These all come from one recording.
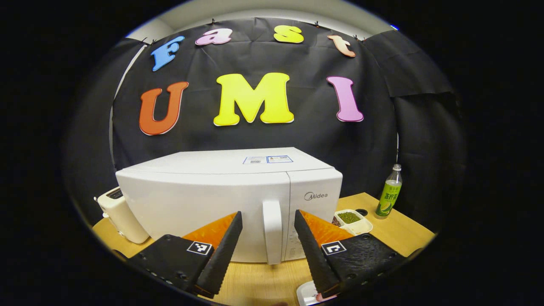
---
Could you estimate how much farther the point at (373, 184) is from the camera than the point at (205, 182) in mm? 470
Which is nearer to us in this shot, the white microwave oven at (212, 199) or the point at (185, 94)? white microwave oven at (212, 199)
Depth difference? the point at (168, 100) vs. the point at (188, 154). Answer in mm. 131
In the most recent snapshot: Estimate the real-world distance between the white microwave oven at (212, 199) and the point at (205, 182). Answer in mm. 26
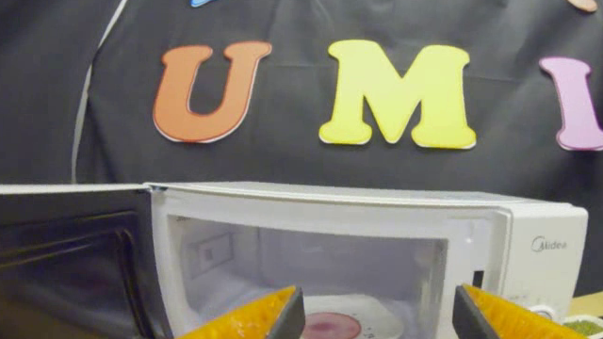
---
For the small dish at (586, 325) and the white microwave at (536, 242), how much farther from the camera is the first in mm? 83
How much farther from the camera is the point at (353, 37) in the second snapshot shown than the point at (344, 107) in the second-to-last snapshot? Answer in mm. 128
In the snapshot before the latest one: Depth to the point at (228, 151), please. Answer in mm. 371
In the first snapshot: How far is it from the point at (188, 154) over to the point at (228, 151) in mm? 120
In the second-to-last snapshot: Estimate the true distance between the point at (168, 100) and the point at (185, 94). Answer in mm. 100
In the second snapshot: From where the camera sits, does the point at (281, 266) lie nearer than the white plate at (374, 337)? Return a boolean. false
